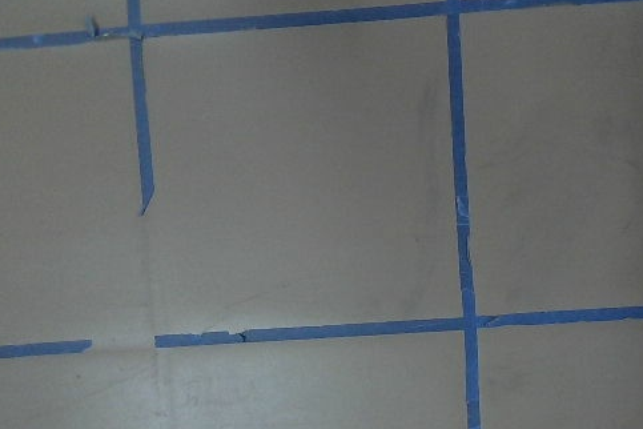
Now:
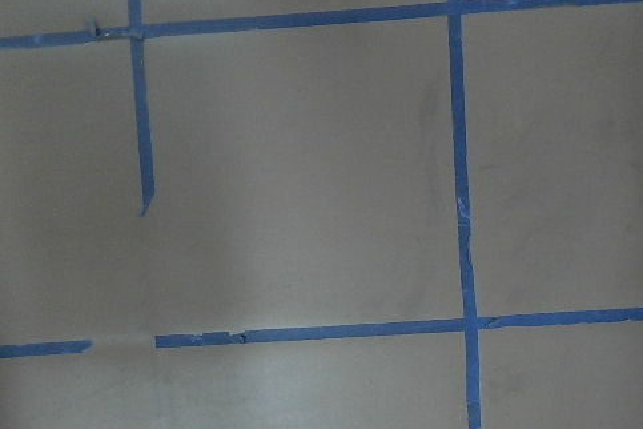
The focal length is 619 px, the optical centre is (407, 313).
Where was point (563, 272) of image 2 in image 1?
[562, 271]
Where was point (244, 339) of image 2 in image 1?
[243, 338]
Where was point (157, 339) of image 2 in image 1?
[157, 338]
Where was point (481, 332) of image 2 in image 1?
[480, 331]
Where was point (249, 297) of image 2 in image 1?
[249, 297]
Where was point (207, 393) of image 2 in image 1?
[206, 393]
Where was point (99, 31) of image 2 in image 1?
[98, 31]
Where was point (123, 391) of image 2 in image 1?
[122, 390]
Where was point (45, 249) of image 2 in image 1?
[45, 249]
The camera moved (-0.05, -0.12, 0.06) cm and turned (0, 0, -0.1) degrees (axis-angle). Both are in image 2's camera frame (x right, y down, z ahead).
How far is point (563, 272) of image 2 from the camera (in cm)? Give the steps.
Match in image 1: (562, 271)
Lens distortion: small
Corrected for the turn = (562, 271) rotated by (0, 0, 0.1) degrees = (562, 271)
Shift in x = 562 - 563 = -1 px, too small to triangulate
Estimated depth ≈ 47.9 cm
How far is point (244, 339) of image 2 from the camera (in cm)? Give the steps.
Match in image 1: (243, 338)
Lens distortion: small
Corrected for the turn = (243, 338) rotated by (0, 0, 0.1) degrees = (243, 338)
Shift in x = 243 - 244 = -1 px, too small to triangulate
Estimated depth ≈ 49.1 cm
